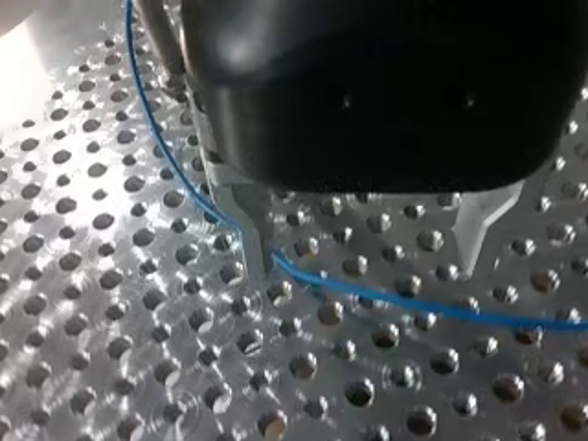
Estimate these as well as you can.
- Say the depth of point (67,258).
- That's 8.6 inches.
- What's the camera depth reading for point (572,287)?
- 7.1 inches from the camera.
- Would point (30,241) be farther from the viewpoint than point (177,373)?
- yep
